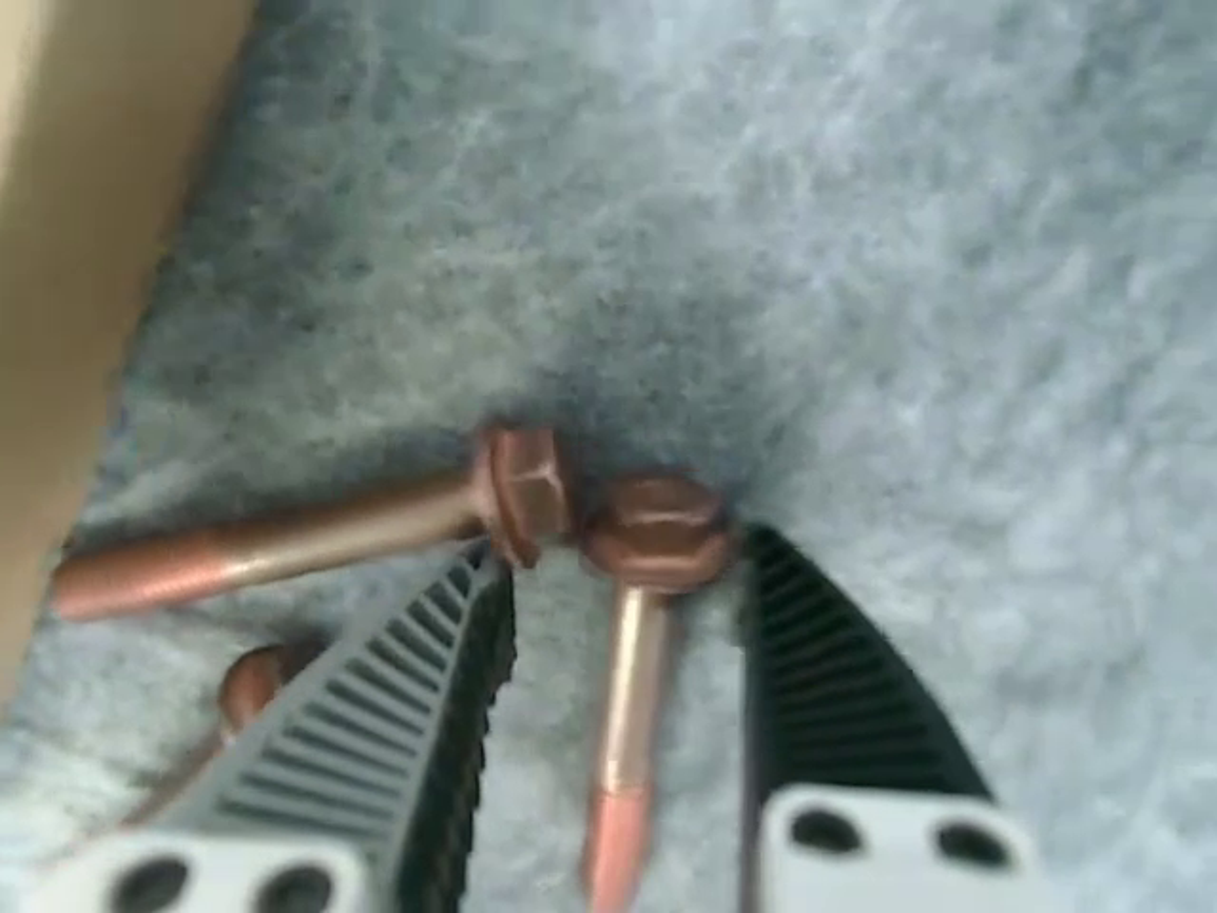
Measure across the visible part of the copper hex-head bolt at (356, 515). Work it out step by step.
Actual span ≈ 6.7 cm
Edges: (133, 542), (569, 490)
Apparent span = sqrt((569 - 133)^2 + (542 - 490)^2) = 439 px
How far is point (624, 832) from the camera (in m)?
0.143
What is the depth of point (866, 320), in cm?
11.9
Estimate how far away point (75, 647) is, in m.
0.136
